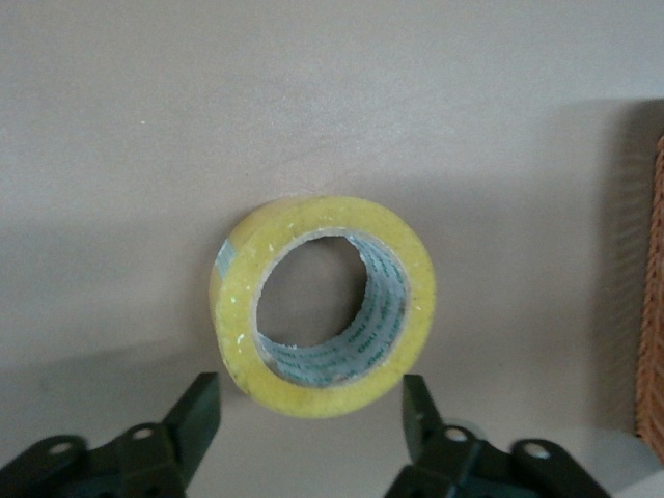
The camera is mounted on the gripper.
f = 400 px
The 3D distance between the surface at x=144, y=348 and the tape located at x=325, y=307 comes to 0.10 m.
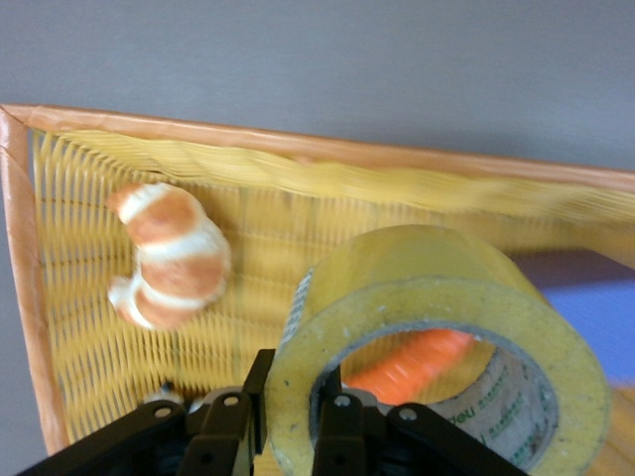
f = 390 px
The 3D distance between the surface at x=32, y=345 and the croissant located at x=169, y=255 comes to 0.11 m.
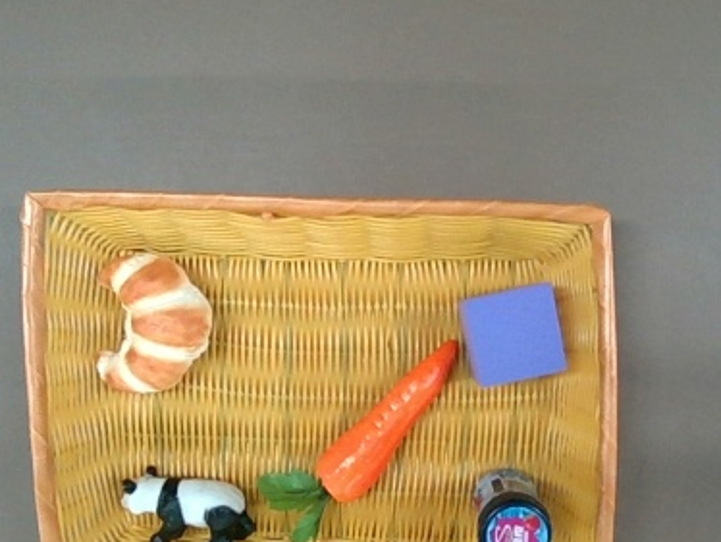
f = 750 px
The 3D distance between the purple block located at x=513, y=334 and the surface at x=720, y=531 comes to 0.24 m.
